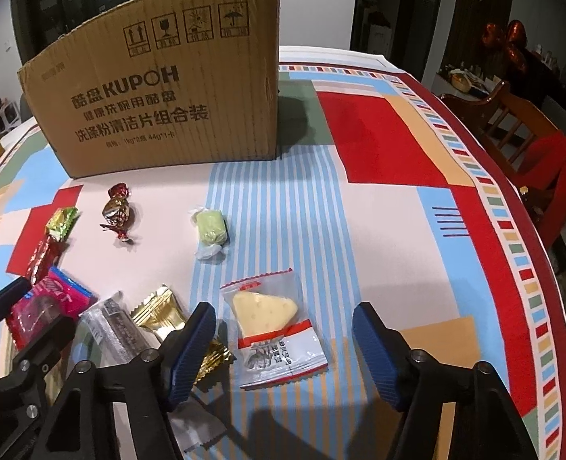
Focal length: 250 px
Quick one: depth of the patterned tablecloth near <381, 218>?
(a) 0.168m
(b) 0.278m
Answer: a
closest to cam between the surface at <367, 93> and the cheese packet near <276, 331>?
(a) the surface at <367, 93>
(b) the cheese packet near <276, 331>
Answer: b
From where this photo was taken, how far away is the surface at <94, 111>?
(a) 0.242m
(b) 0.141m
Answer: b
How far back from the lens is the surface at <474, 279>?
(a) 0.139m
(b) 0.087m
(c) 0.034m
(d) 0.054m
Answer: a
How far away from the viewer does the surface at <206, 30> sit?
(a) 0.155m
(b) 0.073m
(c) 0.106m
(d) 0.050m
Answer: c
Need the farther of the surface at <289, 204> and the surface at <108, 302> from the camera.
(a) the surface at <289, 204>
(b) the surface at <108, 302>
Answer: a
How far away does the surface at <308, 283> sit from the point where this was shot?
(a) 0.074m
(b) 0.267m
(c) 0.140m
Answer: c
